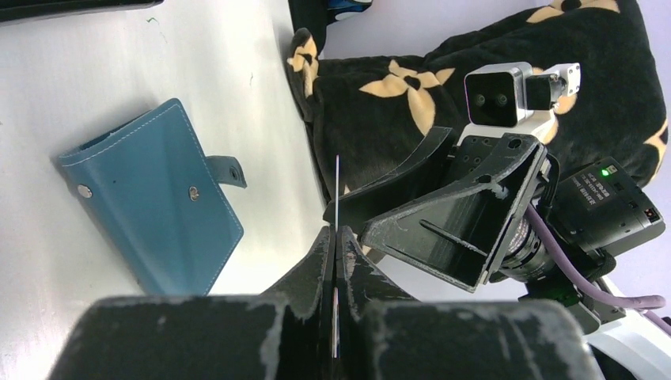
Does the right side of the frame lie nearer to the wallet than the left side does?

No

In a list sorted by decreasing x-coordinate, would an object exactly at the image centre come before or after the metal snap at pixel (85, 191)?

Before

